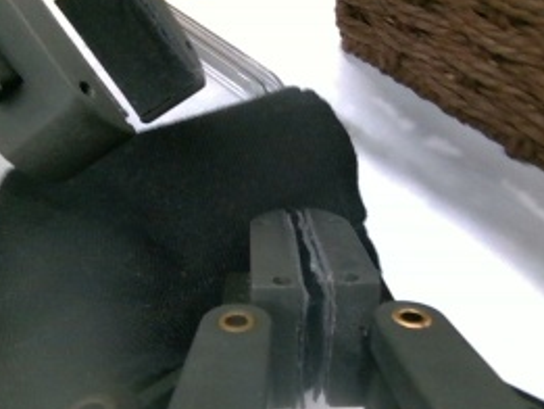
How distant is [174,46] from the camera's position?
0.118 meters

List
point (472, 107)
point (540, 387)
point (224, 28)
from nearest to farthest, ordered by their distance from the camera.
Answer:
point (540, 387)
point (472, 107)
point (224, 28)

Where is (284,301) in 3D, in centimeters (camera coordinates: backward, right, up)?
(-6.3, 0.2, -1.3)

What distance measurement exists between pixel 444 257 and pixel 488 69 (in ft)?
0.191

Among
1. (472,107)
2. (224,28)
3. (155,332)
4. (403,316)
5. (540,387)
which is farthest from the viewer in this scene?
(224,28)

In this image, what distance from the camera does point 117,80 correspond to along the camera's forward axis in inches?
4.84

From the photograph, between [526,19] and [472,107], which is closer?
[526,19]

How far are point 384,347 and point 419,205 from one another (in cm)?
9.9

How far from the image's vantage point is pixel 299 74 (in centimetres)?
18.3

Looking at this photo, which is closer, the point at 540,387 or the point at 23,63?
the point at 23,63

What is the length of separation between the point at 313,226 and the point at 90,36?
0.267 ft

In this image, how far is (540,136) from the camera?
0.136 m

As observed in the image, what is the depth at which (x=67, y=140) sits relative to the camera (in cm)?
7.6

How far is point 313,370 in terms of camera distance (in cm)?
7.0

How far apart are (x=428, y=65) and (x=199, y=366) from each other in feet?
0.458

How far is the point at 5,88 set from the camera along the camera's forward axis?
3.02 inches

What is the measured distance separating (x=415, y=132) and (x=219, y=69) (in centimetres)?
8.2

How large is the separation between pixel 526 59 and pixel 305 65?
81mm

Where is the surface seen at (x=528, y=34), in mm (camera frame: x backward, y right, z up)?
(-126, 69, 46)

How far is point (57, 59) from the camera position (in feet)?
0.250

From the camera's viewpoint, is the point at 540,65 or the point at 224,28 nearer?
the point at 540,65

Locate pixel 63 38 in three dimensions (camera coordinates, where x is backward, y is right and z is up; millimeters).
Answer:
(-80, -37, 30)

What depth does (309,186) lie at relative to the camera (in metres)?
0.099
